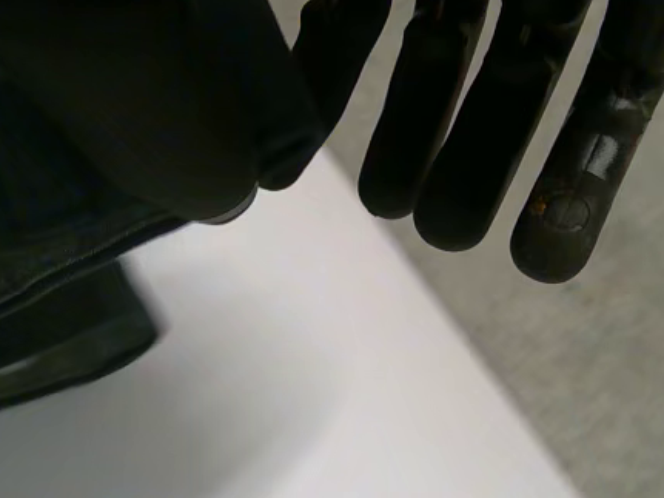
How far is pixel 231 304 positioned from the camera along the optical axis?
311 millimetres

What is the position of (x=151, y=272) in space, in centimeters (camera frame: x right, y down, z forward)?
(-8.1, 1.1, 28.0)

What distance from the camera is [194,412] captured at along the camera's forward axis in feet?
0.81

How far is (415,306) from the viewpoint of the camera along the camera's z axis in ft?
1.70

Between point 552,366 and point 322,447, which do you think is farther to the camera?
point 552,366

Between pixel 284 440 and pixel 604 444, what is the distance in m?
0.38

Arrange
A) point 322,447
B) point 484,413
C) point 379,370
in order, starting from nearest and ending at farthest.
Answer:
1. point 322,447
2. point 379,370
3. point 484,413

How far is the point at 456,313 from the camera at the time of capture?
1.844 ft

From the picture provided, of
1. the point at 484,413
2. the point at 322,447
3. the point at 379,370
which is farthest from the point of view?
the point at 484,413

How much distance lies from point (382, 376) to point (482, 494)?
10.6cm

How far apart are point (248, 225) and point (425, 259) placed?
23.8cm

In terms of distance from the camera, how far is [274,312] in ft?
1.11

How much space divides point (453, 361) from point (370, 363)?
143mm

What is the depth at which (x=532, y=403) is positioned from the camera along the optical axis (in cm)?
54.6

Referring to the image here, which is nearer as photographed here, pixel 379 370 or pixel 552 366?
pixel 379 370

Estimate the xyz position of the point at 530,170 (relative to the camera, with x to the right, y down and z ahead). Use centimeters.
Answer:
(17.2, -6.8, 51.9)

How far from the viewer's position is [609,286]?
505 mm

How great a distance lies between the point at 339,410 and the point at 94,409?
14.4cm

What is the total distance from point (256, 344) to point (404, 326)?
18.9 cm

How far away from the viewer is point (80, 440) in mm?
203

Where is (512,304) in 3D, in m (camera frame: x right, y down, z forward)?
(0.163, 0.050, 0.540)

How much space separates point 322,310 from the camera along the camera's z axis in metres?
0.38
